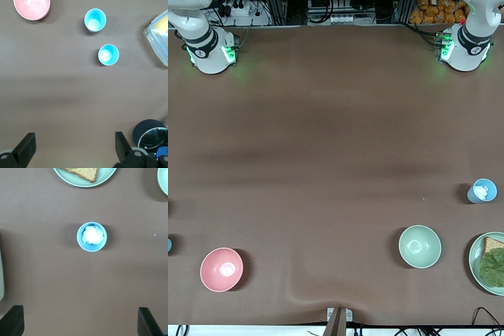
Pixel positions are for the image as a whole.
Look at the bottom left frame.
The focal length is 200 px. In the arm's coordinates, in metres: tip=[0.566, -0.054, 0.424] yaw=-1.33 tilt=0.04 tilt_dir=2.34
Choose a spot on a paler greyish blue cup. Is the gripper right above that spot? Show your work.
Paler greyish blue cup: at (92, 236)
Where the gripper would land: (95, 249)
Offset right in the picture ≈ -0.008 m
Offset up in the picture ≈ 0.042 m
Picture right, in the arm's axes = (cos(yaw), sin(yaw)) = (cos(-1.33), sin(-1.33)) = (0.238, -0.971)
Picture up, in the arm's axes = (-sin(yaw), cos(yaw)) = (0.971, 0.238)
Move = offset right * picture right + offset up * picture up = -0.008 * (0.238, -0.971) + 0.042 * (0.971, 0.238) = (0.039, 0.018) m
Target = tip + move = (0.566, -0.054) + (0.039, 0.018) = (0.605, -0.036) m
Distance to move = sqrt(0.039^2 + 0.018^2) = 0.043 m
Lined up (within 0.02 m)? 0.043 >= 0.02, so no
